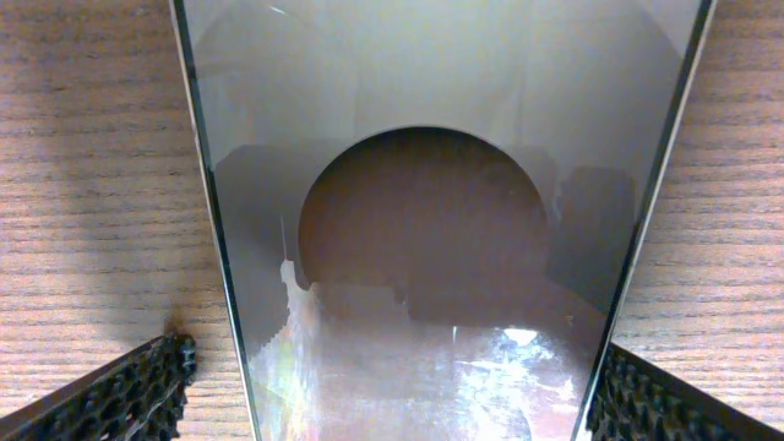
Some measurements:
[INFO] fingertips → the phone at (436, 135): 6 centimetres
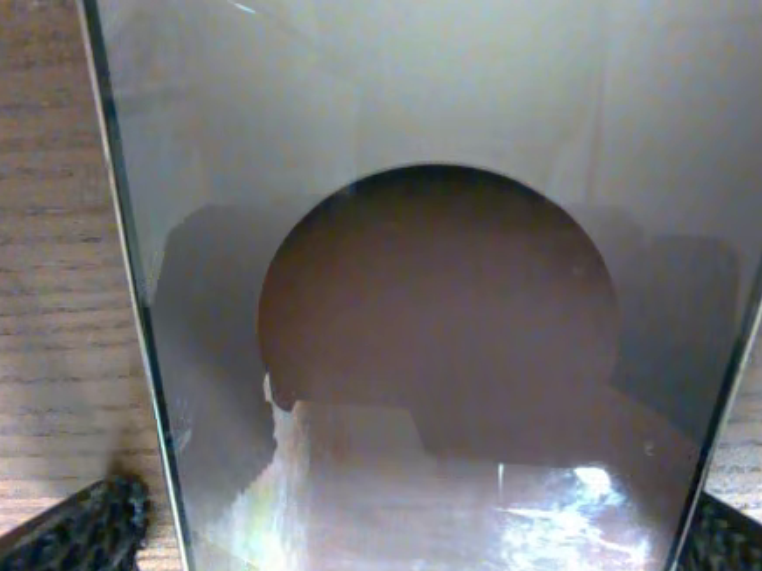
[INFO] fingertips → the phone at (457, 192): 6 centimetres
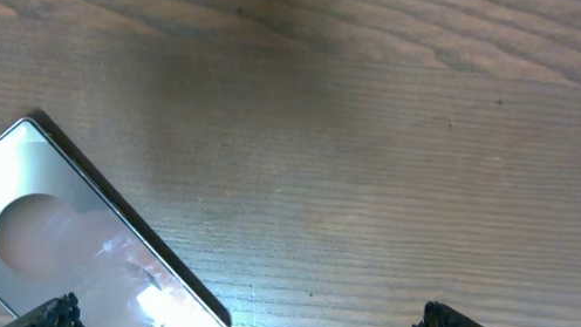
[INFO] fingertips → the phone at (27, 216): 16 centimetres
